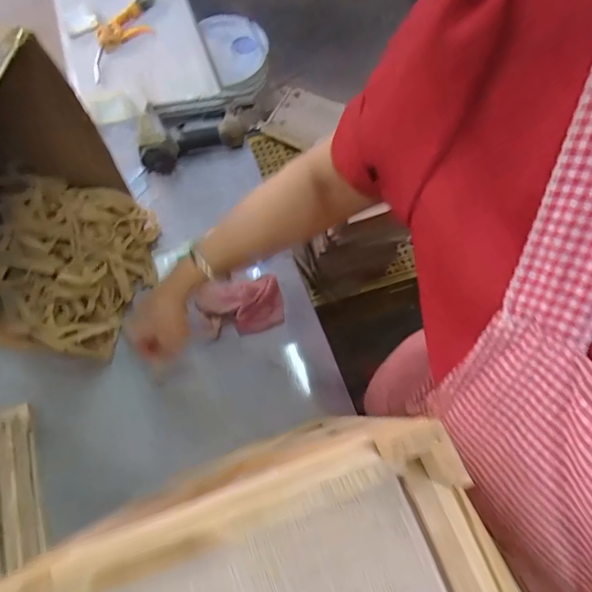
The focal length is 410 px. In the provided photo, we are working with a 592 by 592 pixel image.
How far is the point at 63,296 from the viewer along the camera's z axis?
1.798 feet

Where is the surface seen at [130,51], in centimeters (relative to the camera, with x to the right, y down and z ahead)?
(-37.9, -55.4, 88.8)

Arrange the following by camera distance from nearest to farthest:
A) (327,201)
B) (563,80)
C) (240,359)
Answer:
(563,80) < (327,201) < (240,359)

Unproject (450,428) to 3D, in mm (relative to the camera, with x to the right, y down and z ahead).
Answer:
(83, 73, 236)

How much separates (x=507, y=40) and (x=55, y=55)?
1.664 meters

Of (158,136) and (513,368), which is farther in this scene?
(158,136)

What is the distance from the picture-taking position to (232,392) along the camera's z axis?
0.597 meters

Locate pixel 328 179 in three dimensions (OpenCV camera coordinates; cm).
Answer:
(2.9, -11.1, 39.8)

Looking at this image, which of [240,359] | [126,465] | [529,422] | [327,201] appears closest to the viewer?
[529,422]

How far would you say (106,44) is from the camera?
0.846 metres

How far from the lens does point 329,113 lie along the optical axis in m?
1.251

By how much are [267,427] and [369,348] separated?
661 millimetres

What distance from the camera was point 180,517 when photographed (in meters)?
0.197

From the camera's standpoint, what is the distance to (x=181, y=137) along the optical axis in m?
0.728

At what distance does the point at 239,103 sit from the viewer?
79.3 cm

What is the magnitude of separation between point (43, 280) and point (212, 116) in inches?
17.33

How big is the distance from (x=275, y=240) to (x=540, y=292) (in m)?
0.283

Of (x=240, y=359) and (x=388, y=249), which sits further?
(x=388, y=249)

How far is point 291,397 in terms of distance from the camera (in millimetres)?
604

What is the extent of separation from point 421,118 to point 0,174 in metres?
0.570

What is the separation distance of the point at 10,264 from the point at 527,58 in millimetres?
584

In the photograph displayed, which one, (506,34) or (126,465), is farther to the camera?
(126,465)

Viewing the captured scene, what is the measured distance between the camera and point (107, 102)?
0.792 meters
